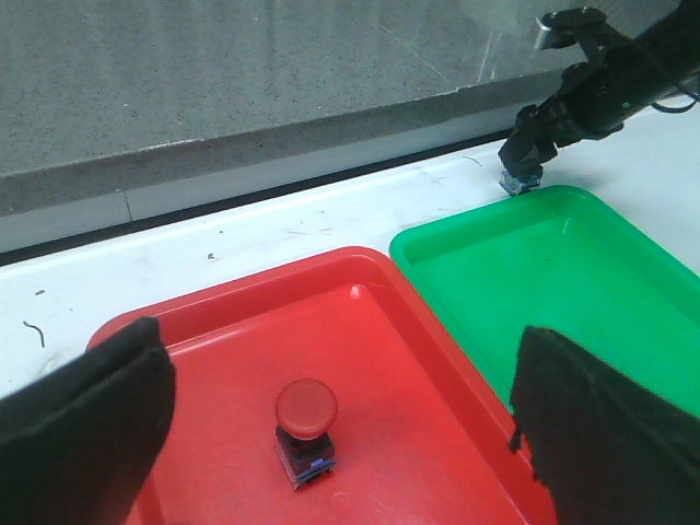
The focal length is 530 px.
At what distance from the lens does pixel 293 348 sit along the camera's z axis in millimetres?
446

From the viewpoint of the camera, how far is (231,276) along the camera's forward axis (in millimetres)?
503

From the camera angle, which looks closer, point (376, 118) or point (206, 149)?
point (206, 149)

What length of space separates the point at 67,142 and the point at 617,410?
0.503 metres

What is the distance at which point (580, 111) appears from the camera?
0.508 meters

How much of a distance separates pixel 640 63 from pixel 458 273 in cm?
23.8

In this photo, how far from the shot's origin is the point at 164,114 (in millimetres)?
523

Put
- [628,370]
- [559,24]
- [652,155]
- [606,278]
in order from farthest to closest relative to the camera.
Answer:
[652,155]
[606,278]
[559,24]
[628,370]

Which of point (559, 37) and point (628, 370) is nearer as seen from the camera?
point (628, 370)

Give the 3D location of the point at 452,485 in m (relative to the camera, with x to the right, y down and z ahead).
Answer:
(0.070, 0.170, 0.371)

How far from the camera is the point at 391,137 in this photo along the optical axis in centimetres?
62.5

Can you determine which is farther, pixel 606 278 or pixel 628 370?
pixel 606 278

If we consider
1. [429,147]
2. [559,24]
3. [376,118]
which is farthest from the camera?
[429,147]

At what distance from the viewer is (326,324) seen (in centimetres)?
46.7

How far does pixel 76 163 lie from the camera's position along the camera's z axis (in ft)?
1.498

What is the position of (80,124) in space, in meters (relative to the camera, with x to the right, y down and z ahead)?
(-0.249, -0.105, 0.498)

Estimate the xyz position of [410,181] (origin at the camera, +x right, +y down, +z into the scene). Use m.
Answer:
(0.071, -0.068, 0.640)

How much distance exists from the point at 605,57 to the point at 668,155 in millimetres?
323

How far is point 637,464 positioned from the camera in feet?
0.238

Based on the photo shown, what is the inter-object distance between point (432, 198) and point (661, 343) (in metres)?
0.266

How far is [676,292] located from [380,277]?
0.939 feet

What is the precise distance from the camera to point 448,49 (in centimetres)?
69.5

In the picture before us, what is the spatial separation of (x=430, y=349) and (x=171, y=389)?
0.349 metres
